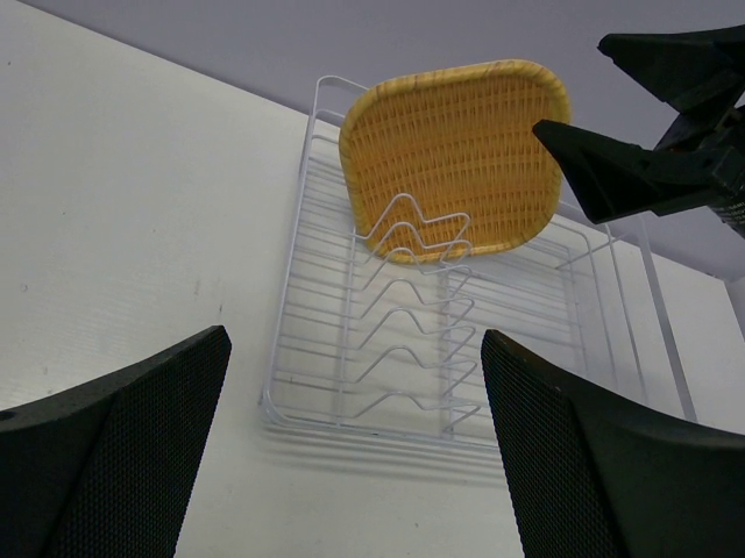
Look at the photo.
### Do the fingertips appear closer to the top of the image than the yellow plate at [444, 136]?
no

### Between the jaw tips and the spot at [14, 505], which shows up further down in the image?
the spot at [14, 505]

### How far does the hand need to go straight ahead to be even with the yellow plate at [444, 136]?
27.8 cm

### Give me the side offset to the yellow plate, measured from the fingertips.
right by 6.8 cm

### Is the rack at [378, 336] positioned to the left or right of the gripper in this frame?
right

